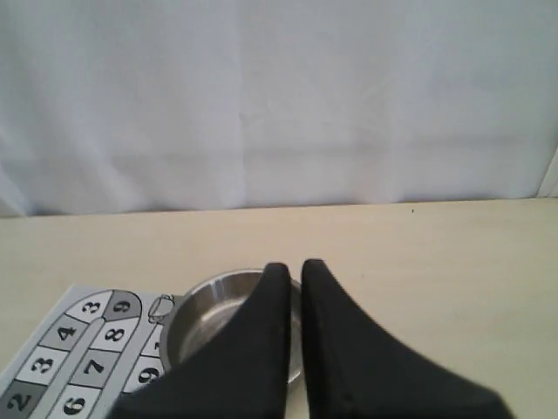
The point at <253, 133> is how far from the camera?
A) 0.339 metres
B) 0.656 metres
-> B
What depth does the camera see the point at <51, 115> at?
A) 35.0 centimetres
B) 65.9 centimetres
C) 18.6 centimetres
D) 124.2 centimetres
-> B
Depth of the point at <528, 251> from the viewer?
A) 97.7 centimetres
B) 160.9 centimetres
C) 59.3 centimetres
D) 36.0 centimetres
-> C
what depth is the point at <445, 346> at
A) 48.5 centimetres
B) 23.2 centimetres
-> A
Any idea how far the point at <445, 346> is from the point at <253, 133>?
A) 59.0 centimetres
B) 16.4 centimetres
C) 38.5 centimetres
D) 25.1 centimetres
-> C
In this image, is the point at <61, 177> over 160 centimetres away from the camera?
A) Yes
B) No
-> B
